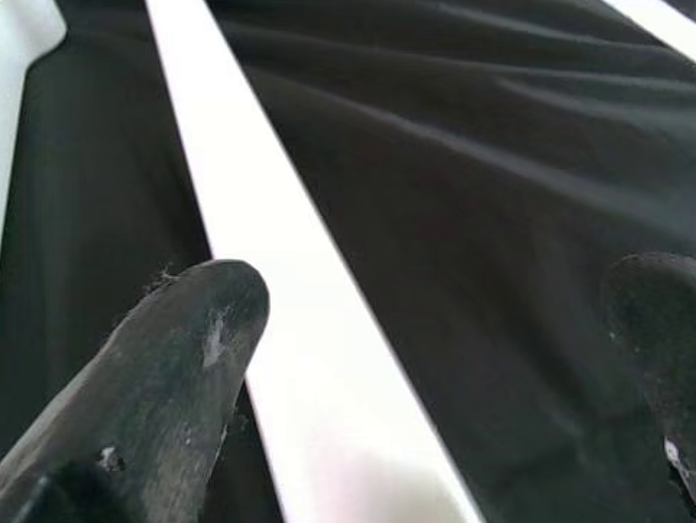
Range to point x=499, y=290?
0.163 m.
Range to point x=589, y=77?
0.217 m.
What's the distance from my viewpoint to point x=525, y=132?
0.202 m.
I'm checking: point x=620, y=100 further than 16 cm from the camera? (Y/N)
Y.
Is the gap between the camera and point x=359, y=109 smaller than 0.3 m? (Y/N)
Y.
